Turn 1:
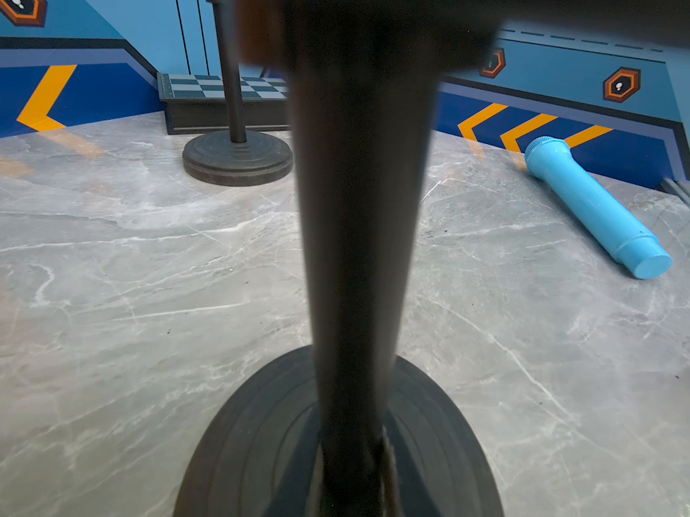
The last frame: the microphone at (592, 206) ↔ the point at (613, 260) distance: 2.2 inches
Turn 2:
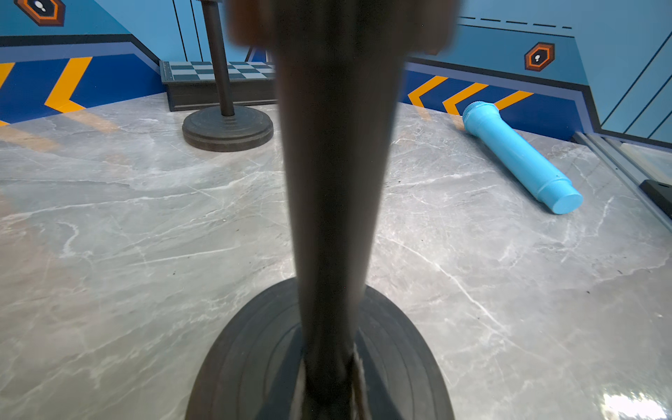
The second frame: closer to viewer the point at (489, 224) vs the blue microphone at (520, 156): the point at (489, 224)
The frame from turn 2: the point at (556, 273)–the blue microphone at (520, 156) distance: 6.1 inches
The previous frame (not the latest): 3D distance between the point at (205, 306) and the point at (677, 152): 26.8 inches
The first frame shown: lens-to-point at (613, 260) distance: 10.0 inches
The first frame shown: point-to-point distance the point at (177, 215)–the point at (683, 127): 27.2 inches
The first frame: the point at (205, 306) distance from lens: 6.8 inches
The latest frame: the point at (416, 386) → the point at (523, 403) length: 2.4 inches
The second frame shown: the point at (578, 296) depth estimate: 6.7 inches
